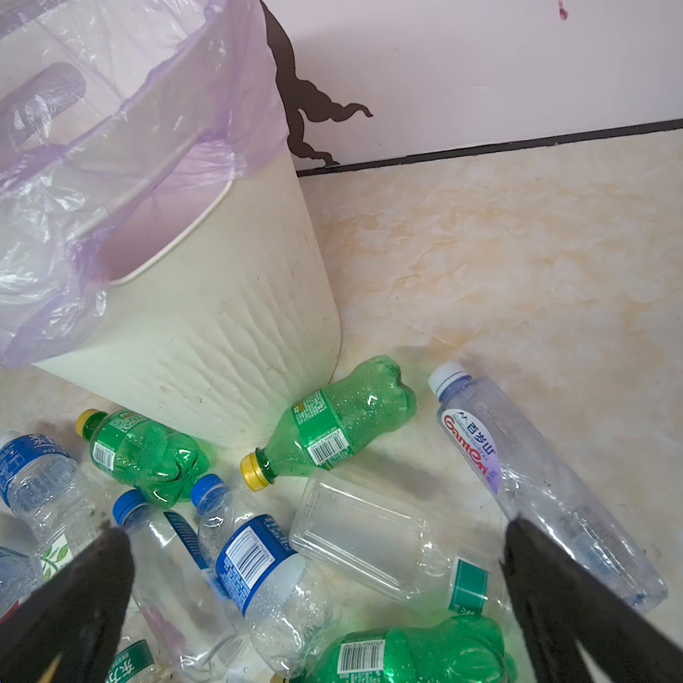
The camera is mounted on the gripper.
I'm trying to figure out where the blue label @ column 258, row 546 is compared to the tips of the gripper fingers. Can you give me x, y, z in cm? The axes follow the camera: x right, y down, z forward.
-4.3, 10.7, 19.4
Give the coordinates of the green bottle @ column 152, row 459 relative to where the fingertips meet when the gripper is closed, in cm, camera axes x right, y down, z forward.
-15.0, 6.6, 25.7
